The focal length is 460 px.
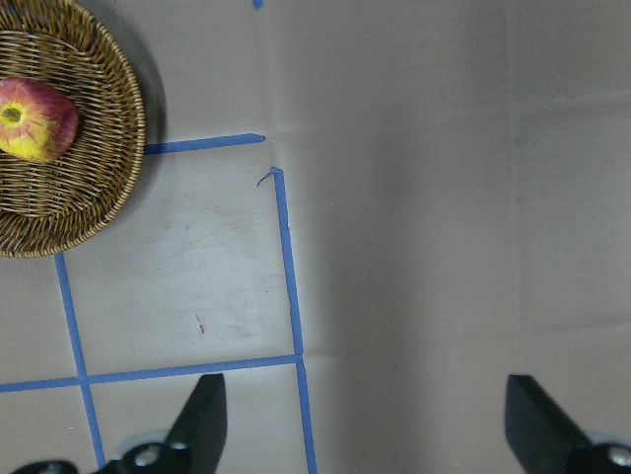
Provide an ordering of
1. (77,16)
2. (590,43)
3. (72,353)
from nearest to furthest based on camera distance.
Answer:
(77,16)
(590,43)
(72,353)

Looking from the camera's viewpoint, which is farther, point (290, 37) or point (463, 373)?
point (463, 373)

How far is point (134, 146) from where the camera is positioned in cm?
42.7

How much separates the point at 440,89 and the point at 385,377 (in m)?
0.305

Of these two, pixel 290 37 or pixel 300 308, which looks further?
pixel 300 308

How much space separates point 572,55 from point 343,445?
0.469m

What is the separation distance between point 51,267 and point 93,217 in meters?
0.085

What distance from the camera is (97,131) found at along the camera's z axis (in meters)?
0.446

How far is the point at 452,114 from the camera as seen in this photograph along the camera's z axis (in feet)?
1.478

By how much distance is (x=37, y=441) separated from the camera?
51.3 cm

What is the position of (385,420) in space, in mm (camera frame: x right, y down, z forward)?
(69, 204, 512)

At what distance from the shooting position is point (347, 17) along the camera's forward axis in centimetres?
43.1

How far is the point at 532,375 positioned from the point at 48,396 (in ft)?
1.748

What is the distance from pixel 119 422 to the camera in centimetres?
51.0

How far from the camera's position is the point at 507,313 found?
49.4 centimetres

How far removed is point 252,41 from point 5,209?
295mm

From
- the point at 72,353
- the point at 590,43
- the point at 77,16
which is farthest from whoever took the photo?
the point at 72,353

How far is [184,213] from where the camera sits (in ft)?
1.529

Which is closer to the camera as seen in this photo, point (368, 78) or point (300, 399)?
point (368, 78)

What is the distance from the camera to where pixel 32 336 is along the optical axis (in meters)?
0.488

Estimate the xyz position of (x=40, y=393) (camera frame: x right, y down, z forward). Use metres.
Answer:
(-0.310, 0.171, 0.501)

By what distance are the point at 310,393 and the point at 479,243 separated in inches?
9.56

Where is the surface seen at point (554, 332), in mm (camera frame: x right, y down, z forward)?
(251, 104, 500)
